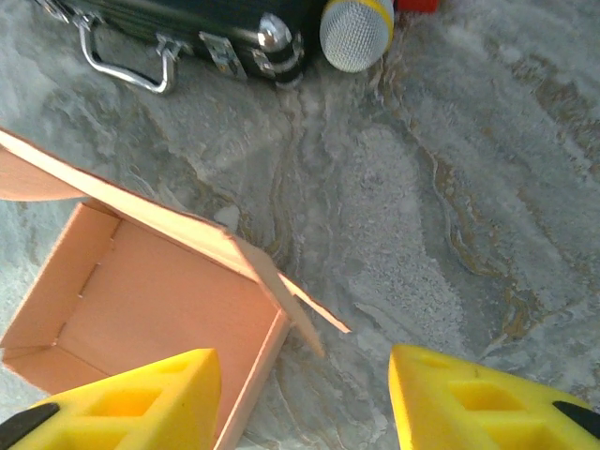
If the robot picked up the metal handle seen at column 86, row 22 and carried it over to the paper box seen at column 142, row 283, would it move up or down in the image?

Down.

relative to the latch seen at column 226, row 60, is the metal handle seen at column 86, row 22 left or right in the picture?

Left.

Please indicate whether the paper box seen at column 142, row 283 is to the left or right of the robot's gripper in the image.

Left.

